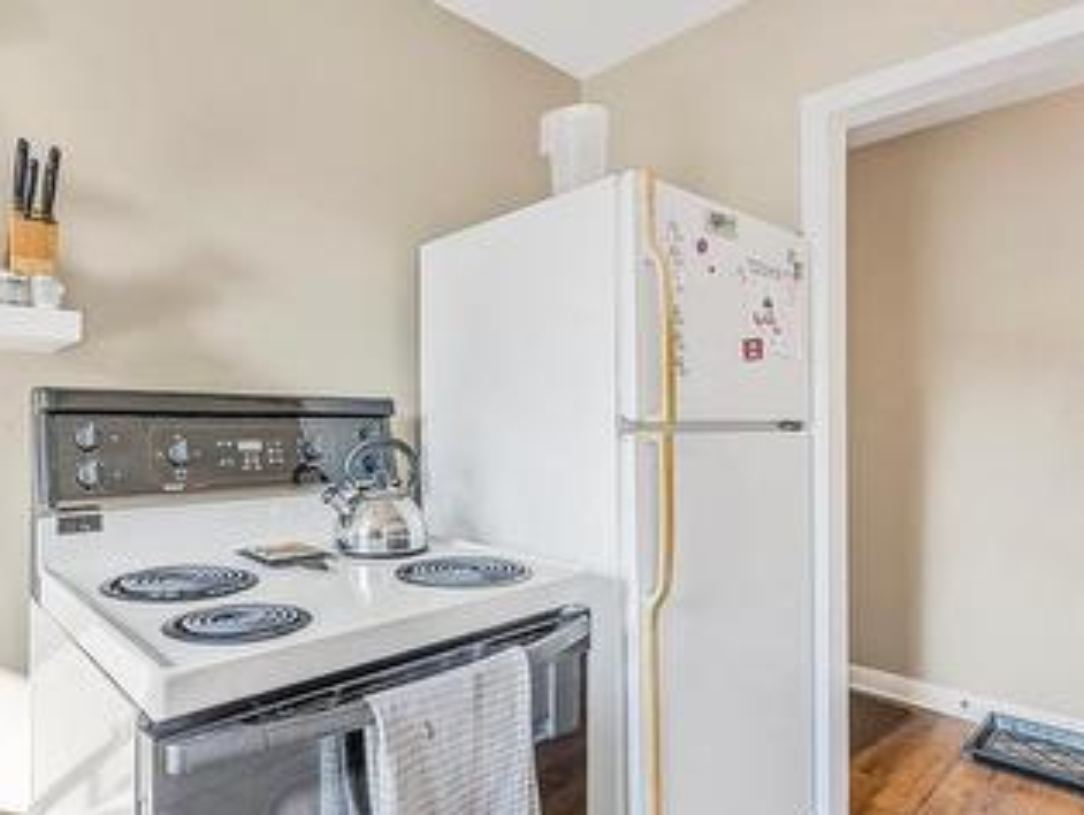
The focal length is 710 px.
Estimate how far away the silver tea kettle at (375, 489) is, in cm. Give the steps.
Endpoints: (375, 435), (375, 559)
Actual size ≈ 25.3 cm
Size in pixels = 559 - 435 = 124 px
Depth = focal length · actual size / size in pixels = 710 · 25.3 / 124 = 144.9 cm
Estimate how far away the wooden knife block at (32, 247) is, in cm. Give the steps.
Endpoints: (26, 214), (26, 276)
Actual size ≈ 10.8 cm
Size in pixels = 276 - 214 = 62 px
Depth = focal length · actual size / size in pixels = 710 · 10.8 / 62 = 123.7 cm
